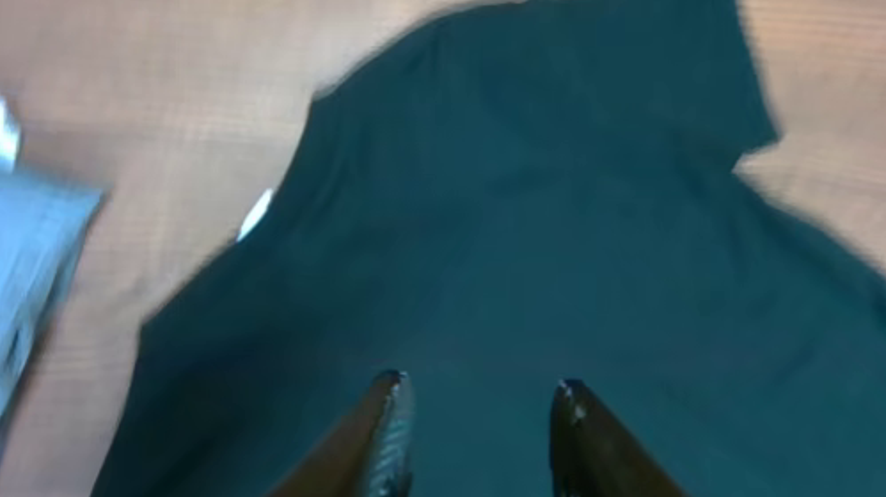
**If this photo were cut into a left photo and a right photo, which one, right or left, would the grey garment at pixel <18, 213> mostly be missing from?**
right

**Pushing the grey garment at pixel <18, 213> leftward: does that bring it nearer the image centre?**
no

